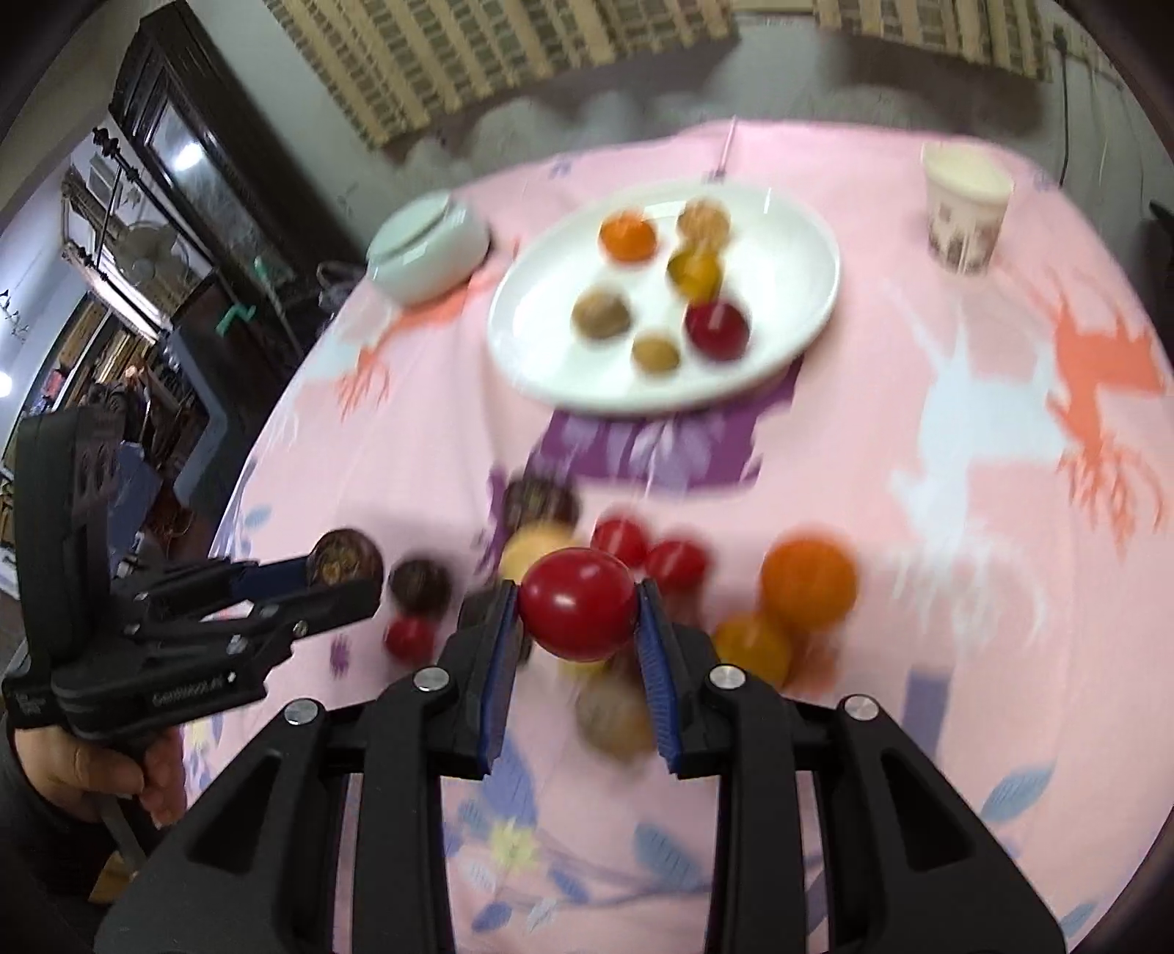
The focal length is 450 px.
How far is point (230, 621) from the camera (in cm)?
11.2
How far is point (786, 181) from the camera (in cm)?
31.6
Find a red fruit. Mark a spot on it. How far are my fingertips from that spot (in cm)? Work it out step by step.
Where the fingertips would meet: at (585, 604), depth ≈ 12.9 cm
Red fruit: at (578, 604), depth ≈ 11.2 cm
Ahead = object depth - fingertip depth = 11.2 - 12.9 = -1.7 cm
Right of the fingertips ≈ -0.2 cm
Down from the fingertips ≈ -0.5 cm
Distance = √(ahead² + right² + down²) = √((-1.7)² + (-0.2)² + (-0.5)²) = 1.8 cm
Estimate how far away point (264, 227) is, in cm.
96.2
